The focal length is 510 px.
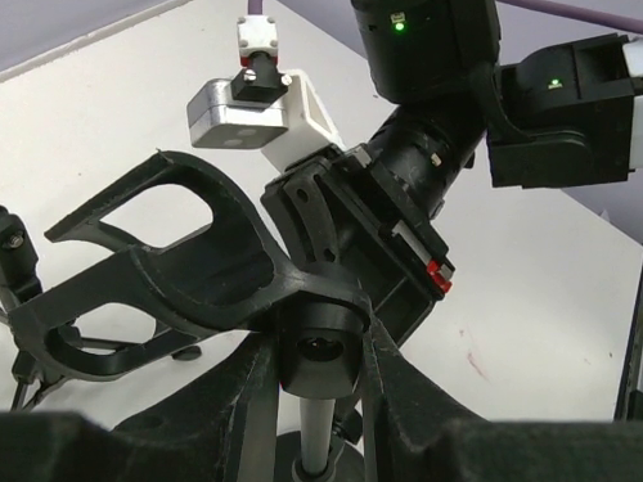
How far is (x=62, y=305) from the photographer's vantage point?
9.6 cm

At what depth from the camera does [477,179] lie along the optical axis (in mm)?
660

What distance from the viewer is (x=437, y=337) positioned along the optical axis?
49.3cm

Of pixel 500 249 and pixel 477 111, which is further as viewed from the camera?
pixel 500 249

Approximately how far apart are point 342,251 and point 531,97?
0.133 m

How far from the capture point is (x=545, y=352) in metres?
0.522

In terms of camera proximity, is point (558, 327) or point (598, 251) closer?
point (558, 327)

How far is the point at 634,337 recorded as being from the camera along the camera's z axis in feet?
1.895

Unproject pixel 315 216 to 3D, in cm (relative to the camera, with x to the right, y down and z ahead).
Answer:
(-0.3, -1.2, 24.7)

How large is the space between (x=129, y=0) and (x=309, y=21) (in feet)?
0.888

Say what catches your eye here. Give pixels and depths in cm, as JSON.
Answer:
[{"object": "microphone", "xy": [323, 338], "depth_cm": 12.0}]

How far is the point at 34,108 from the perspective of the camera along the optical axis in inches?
20.30

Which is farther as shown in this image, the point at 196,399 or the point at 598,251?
the point at 598,251

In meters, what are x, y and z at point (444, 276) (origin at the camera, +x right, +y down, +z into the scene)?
(0.065, 0.019, 0.262)

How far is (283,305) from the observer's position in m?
0.118

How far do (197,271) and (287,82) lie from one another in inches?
6.36

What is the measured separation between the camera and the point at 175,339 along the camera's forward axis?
4.37 inches

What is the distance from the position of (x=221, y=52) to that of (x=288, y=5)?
0.667ft
